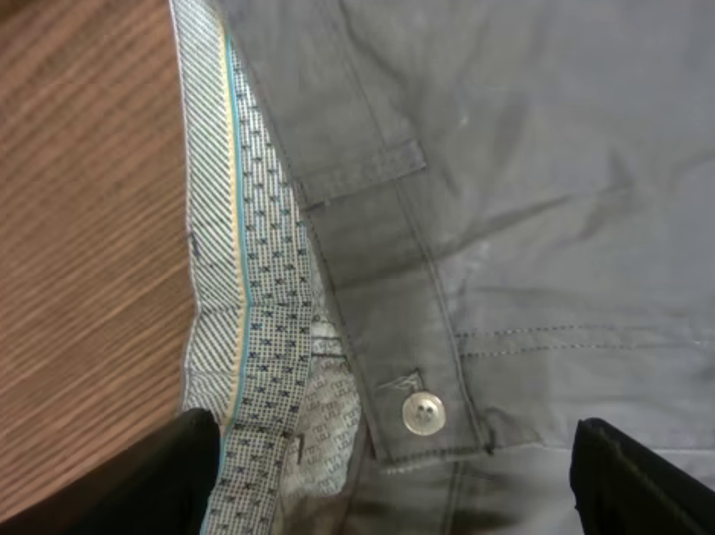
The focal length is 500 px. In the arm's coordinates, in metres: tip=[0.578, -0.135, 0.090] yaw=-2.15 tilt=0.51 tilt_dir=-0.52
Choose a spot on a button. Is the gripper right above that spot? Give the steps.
Button: at (424, 413)
Where the gripper would land: (402, 365)
Error right in the image: about 0.008 m
Error up in the image: about -0.018 m
Image right, in the arm's axes = (cos(yaw), sin(yaw)) = (cos(-2.15), sin(-2.15)) = (-0.547, -0.837)
Image up, in the arm's axes = (-sin(yaw), cos(yaw)) = (0.837, -0.547)
Move = error right * image right + error up * image up = 0.008 * (-0.547, -0.837) + (-0.018) * (0.837, -0.547) = (-0.019, 0.003) m
Goal = tip + move = (0.578, -0.135) + (-0.019, 0.003) = (0.559, -0.132) m
Distance to move = sqrt((-0.019)^2 + 0.003^2) = 0.019 m
Lined up (within 0.02 m)? 0.019 < 0.02, so yes
